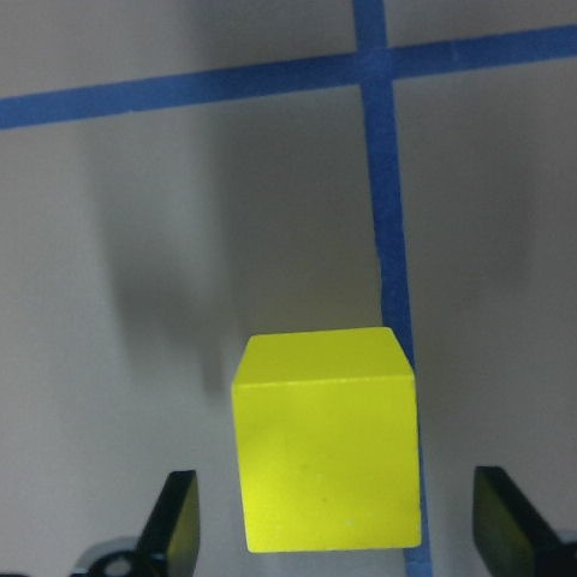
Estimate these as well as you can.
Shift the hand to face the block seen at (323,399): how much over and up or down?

Left 0.3cm, then up 2.9cm

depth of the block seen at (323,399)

15.0cm

